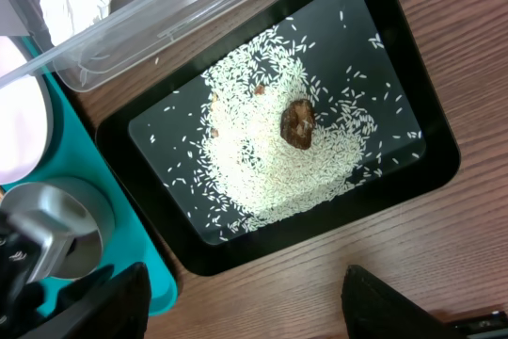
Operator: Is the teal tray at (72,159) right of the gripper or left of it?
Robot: left
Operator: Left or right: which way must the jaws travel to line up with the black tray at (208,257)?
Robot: left
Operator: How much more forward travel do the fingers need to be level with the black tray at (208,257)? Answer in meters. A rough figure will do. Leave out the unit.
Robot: 0.20
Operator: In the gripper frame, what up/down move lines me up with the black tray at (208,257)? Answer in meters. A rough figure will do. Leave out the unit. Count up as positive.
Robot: -0.16
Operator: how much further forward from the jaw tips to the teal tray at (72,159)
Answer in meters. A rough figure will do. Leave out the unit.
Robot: 0.24
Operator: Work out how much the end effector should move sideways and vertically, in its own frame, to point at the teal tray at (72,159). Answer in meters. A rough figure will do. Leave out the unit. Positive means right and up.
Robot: [-0.19, -0.06]
